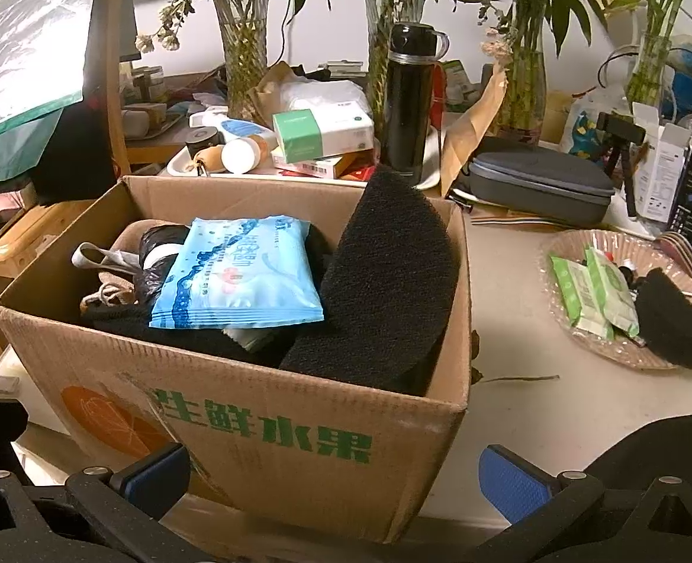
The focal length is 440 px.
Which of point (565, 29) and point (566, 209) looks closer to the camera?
point (566, 209)

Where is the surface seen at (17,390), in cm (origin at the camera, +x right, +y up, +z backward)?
(-33.7, -9.9, -35.3)

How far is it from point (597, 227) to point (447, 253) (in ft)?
1.512

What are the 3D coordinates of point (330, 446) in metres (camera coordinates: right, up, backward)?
(-0.007, -0.074, -0.191)

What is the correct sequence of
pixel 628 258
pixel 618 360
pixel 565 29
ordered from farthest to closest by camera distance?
pixel 565 29 > pixel 628 258 > pixel 618 360

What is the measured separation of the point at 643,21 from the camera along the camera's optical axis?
1.829 feet

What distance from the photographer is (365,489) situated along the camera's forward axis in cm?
20.9

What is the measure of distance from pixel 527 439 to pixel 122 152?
944 mm

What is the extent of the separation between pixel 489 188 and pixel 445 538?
0.439 metres

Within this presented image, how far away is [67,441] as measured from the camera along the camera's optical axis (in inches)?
12.74

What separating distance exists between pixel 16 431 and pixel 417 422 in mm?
172

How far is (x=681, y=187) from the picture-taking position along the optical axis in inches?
20.67

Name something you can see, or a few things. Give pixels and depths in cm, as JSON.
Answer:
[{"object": "table", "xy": [521, 356], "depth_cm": 39.9}]

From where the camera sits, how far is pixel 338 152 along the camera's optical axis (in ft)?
2.058

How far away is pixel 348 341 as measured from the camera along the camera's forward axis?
209mm

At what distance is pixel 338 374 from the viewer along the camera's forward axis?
206 millimetres

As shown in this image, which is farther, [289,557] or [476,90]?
[476,90]

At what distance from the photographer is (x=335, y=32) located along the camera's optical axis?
1118 mm
